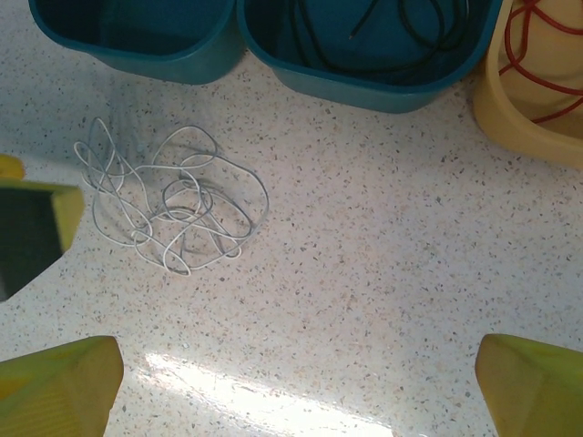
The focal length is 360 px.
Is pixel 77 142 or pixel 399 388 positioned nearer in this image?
pixel 399 388

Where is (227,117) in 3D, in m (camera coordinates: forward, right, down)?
(0.303, -0.056, -0.089)

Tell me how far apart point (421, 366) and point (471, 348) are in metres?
0.039

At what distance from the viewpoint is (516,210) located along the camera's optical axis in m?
0.262

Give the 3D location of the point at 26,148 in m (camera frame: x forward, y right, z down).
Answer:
(0.331, -0.249, -0.069)

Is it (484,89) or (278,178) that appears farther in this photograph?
(278,178)

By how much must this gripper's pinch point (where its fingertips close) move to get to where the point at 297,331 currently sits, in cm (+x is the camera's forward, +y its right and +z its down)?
(18.6, 0.2, 5.1)

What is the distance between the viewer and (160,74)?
0.929ft

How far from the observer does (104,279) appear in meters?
0.308

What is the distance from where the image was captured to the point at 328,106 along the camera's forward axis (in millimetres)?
292

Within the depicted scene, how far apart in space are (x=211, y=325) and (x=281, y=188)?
125 millimetres

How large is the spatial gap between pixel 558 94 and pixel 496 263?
0.436 ft

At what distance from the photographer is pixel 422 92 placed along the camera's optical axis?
0.214 metres

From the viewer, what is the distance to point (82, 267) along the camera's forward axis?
31.2cm

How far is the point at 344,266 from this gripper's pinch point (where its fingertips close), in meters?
0.189

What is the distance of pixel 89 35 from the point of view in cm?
30.8

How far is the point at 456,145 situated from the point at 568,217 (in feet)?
0.310

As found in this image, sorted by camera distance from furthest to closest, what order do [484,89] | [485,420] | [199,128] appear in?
[199,128]
[485,420]
[484,89]

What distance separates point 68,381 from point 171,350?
23.6cm

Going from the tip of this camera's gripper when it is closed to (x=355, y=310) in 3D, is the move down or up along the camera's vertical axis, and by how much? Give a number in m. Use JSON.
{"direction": "down", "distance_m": 0.034}

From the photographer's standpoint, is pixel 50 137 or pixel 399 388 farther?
pixel 50 137

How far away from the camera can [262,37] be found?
0.888ft

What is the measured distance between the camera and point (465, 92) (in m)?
0.274

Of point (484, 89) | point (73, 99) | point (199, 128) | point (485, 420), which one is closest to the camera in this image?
point (484, 89)

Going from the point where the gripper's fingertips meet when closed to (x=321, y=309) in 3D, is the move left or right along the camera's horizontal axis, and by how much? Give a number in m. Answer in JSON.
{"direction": "right", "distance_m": 0.021}

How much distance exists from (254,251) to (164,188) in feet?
0.315

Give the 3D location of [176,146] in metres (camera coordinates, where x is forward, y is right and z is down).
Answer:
(0.308, -0.101, -0.066)
